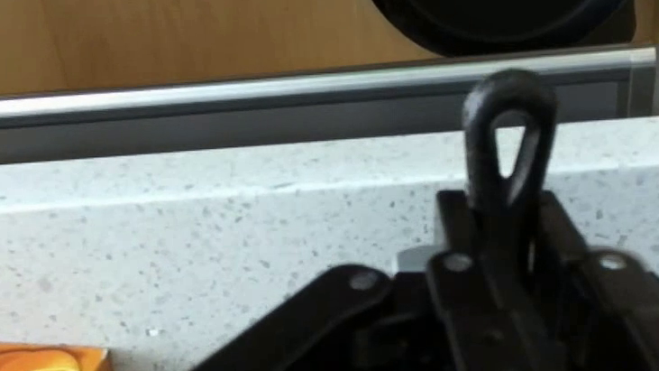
For the black measuring spoon at 507,196 and point 159,356, which is farther from the camera? Reply in plain English. Of the pair the black measuring spoon at 507,196 and point 159,356, the one farther out is point 159,356.
Can you estimate how far point 538,71 is from the black measuring spoon at 507,196? Reply in plain English. distance from the black measuring spoon at 507,196 to point 538,71 is roughly 14.3 centimetres
Compared with point 295,81, is point 42,281 closer to the camera? (Y/N) Y.
Guess how far point 579,191 is from the lens. Reply in plain English. From the lens, point 579,191 is about 21.1 centimetres away.
Say whether point 40,317 is located less than 14 centimetres from the camera that shot this. (Y/N) N.
